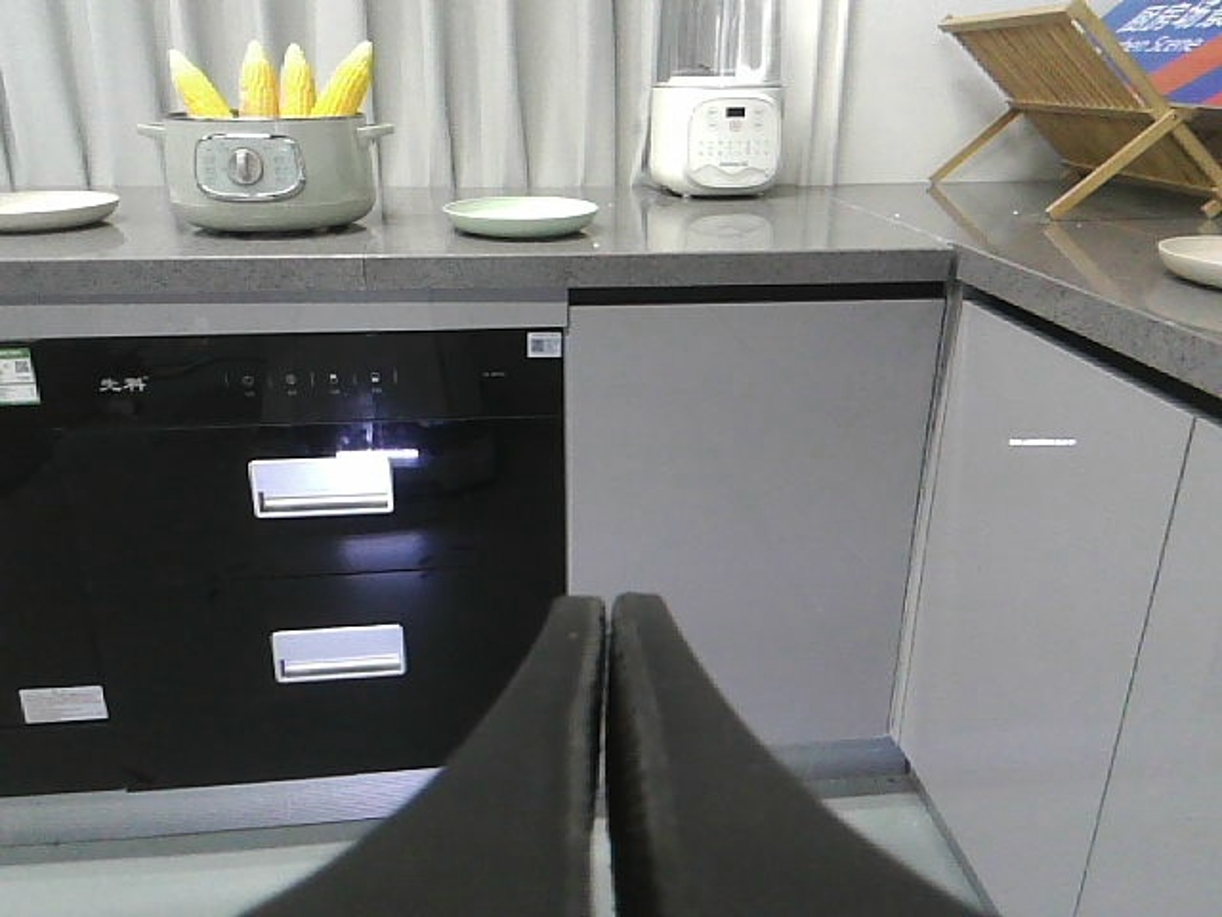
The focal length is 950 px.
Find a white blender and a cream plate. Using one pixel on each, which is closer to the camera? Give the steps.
White blender: pixel (715, 100), depth ≈ 142.0 cm
Cream plate: pixel (27, 211), depth ≈ 125.3 cm
Comparison: 125.3 < 142.0
Closer to the camera: cream plate
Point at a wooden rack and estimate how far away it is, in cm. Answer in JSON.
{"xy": [1062, 71], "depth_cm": 138.2}
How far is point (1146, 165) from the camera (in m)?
1.383
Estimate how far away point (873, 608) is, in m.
1.335
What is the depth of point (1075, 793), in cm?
94.3
